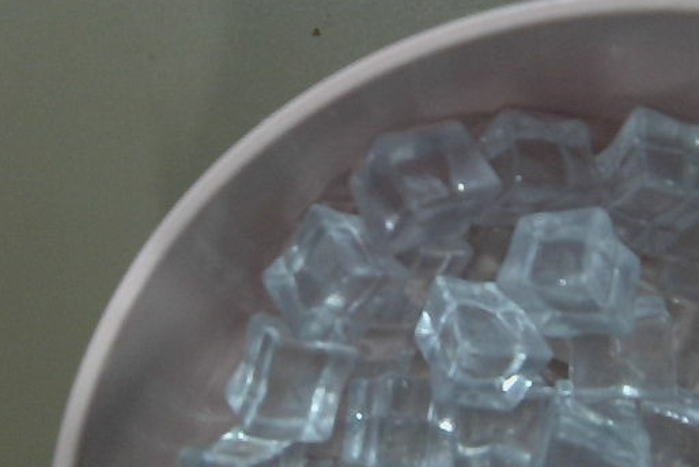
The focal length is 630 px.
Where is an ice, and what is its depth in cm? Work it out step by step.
Position in the image: (570, 271)
Endpoints: (498, 273), (639, 270)
Apparent span = sqrt((639 - 498)**2 + (273 - 270)**2) = 141 px
Physical span ~ 3.3 cm
Distance from the camera = focal length * physical span / apparent span = 630 * 3.3 / 141 = 14.7 cm
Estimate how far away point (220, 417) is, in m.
0.145
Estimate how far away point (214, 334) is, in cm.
13.6
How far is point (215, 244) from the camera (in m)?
0.116
